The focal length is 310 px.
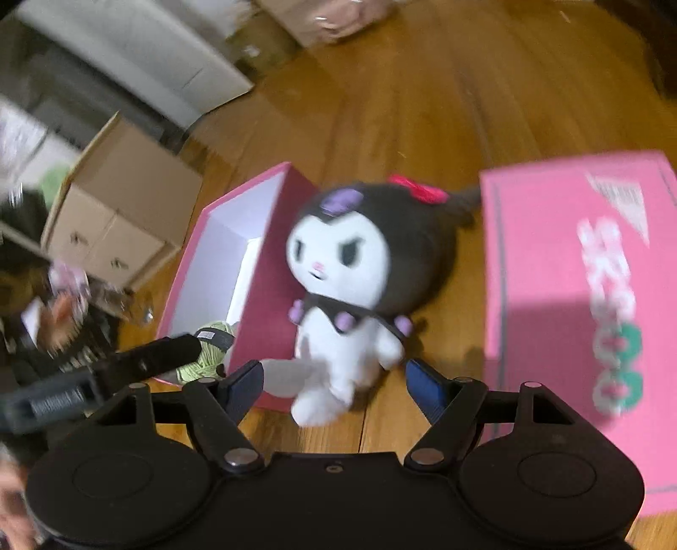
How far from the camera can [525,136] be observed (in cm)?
28.3

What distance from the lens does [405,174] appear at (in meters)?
0.374

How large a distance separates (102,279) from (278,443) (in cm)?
83.8

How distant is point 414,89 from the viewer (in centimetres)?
45.1

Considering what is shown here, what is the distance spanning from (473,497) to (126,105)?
3141 millimetres

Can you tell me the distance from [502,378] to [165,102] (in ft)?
7.085

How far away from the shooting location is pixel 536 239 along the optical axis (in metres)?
0.191

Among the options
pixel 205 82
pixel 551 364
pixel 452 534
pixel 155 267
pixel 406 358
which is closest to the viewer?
pixel 452 534

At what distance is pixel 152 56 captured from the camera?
1.053 meters

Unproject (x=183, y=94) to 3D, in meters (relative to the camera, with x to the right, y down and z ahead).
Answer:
(-0.839, -1.135, 1.387)

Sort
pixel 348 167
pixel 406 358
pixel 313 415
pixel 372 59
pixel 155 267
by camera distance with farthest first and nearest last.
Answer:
pixel 155 267 → pixel 372 59 → pixel 348 167 → pixel 406 358 → pixel 313 415

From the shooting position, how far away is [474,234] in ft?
0.923

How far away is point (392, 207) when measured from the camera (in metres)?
0.233

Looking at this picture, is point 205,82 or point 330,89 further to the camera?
point 205,82

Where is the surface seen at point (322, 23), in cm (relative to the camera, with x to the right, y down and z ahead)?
(-2.9, -86.1, 72.9)

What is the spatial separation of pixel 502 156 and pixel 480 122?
78 millimetres

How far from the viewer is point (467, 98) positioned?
365 mm

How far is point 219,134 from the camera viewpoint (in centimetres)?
108.4

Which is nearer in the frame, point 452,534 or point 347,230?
point 452,534

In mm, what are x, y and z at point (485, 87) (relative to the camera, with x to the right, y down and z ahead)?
(229, -305, 353)

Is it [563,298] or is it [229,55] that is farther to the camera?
[229,55]

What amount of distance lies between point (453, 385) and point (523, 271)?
144 mm

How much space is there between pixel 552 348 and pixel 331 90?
0.720 m
